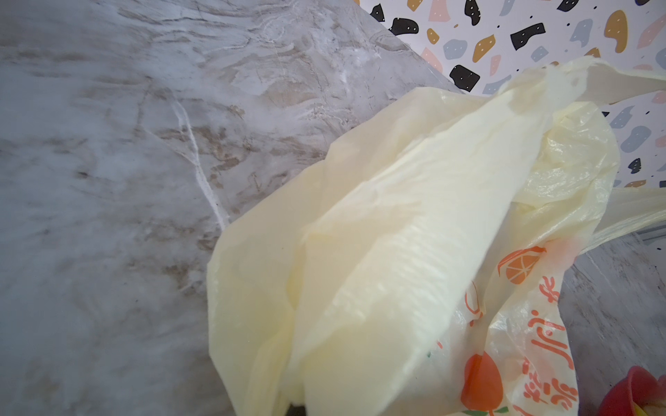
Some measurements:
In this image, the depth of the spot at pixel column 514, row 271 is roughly 7.9 in.
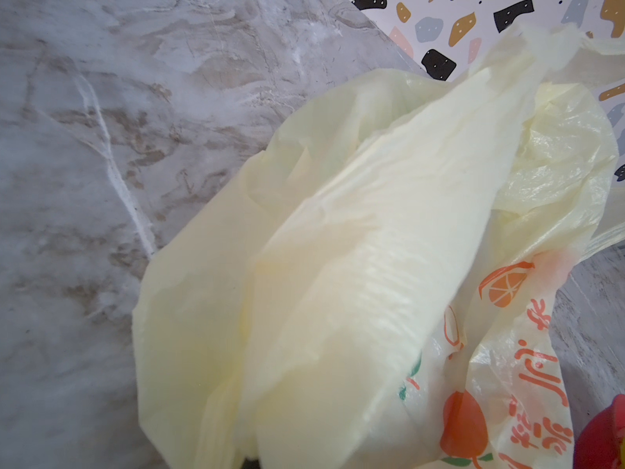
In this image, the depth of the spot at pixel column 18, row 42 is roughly 5.0 in.
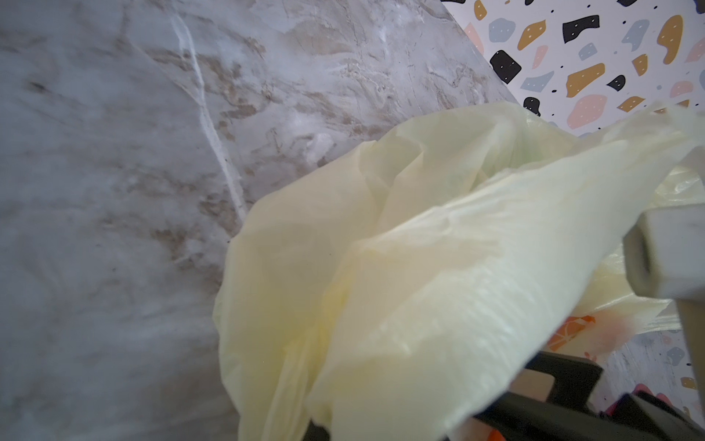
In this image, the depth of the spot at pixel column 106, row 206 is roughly 3.8 in.
